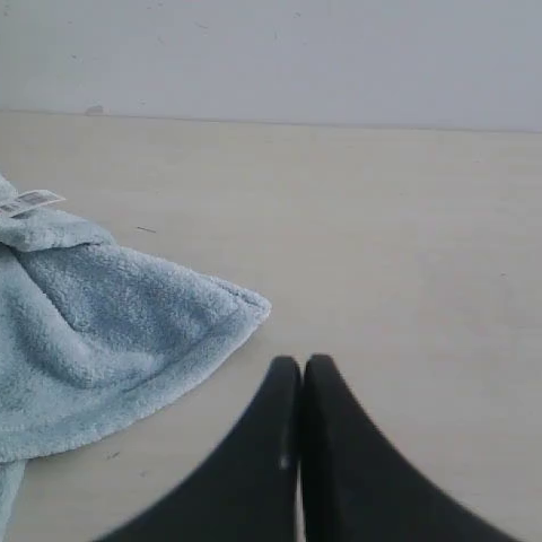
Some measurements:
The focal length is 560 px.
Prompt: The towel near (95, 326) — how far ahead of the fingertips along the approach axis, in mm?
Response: 192 mm in the pointing direction.

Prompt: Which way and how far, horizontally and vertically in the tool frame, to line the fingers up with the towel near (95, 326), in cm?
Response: The gripper should go 12.2 cm to the left and 8.6 cm down.

